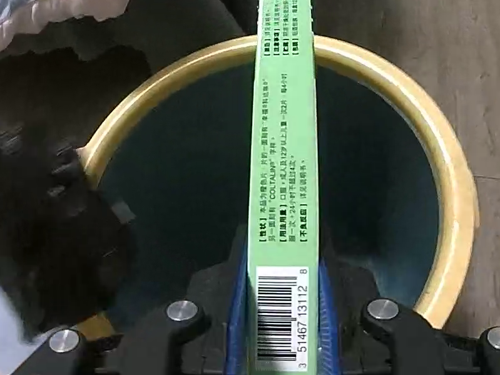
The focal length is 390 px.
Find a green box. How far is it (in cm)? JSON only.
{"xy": [281, 256], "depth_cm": 9.7}
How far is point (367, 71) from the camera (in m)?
0.250
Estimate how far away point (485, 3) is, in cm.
62.8
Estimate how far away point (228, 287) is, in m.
0.087
